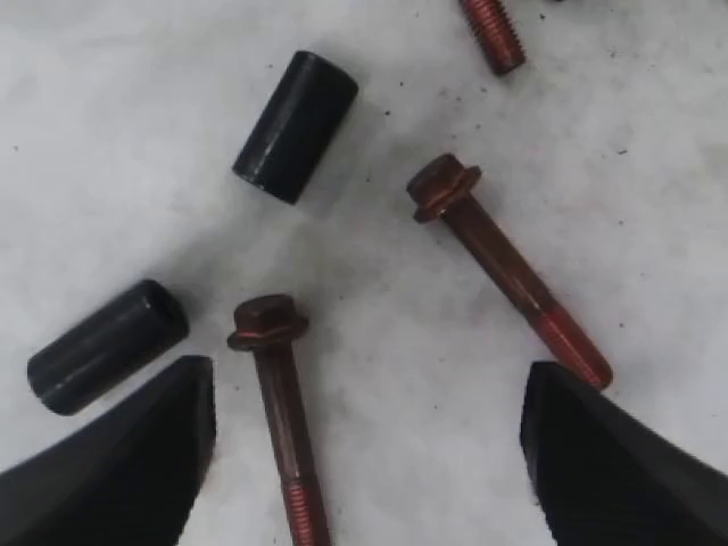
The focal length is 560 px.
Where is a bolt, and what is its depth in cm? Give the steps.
Location: (269, 323)
Edge pixels: (264, 297), (287, 520)
Apparent span = sqrt((287 - 264)^2 + (520 - 297)^2) = 224 px
Actual span ≈ 6.0 cm
Depth = focal length * actual span / apparent span = 560 * 6.0 / 224 = 15.0 cm
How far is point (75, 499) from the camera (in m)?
0.067
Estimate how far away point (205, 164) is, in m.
0.148
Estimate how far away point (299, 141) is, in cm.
13.6
